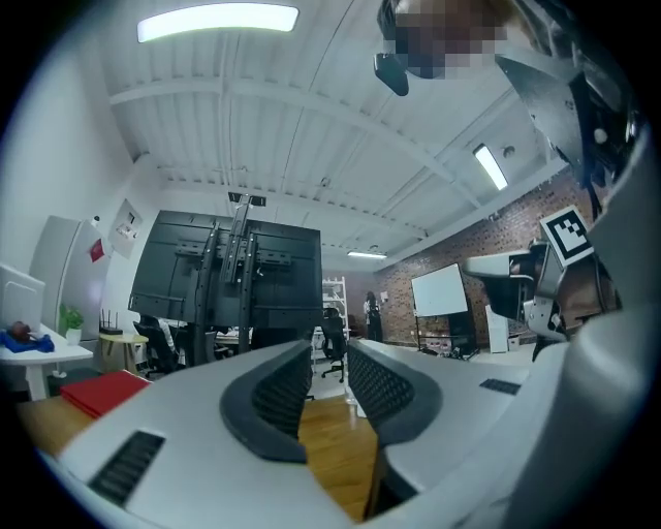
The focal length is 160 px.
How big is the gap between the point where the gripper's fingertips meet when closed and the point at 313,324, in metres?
0.973

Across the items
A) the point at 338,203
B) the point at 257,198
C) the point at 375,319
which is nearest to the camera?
the point at 257,198

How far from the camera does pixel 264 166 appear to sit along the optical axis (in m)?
2.145

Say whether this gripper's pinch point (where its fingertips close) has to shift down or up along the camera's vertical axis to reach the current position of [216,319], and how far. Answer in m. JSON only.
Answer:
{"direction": "down", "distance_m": 0.297}

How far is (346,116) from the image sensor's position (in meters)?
1.374

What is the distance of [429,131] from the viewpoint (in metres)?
1.613

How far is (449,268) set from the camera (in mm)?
2980

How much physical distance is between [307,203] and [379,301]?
15.394 feet

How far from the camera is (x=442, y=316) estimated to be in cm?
303.3

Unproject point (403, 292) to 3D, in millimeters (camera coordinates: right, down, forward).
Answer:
(2466, 1060, 4924)

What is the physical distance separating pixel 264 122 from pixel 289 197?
55.77 inches

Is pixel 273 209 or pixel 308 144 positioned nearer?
pixel 308 144

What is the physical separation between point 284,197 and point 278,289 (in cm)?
228.6

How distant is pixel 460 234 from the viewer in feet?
11.043

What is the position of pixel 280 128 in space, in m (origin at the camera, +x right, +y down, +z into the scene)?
(-0.637, -1.711, 1.602)

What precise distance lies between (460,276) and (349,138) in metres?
3.304

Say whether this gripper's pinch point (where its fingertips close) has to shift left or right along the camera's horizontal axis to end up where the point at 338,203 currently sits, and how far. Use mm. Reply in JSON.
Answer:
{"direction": "right", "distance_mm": 163}

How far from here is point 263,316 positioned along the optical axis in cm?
89.7

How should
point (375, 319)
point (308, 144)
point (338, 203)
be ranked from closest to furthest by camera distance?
point (308, 144)
point (338, 203)
point (375, 319)

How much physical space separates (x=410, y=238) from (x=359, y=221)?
2.346 meters

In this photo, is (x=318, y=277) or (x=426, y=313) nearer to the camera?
(x=318, y=277)

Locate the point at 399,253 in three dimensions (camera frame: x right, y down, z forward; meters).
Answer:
(2.441, -0.278, 5.243)

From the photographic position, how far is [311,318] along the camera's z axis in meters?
1.011

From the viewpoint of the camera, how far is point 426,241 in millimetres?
4309

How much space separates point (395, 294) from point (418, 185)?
377.5 centimetres

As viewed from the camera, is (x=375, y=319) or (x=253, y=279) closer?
(x=253, y=279)

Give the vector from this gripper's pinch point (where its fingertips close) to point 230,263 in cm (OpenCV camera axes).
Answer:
(-60.9, -3.8, 74.6)
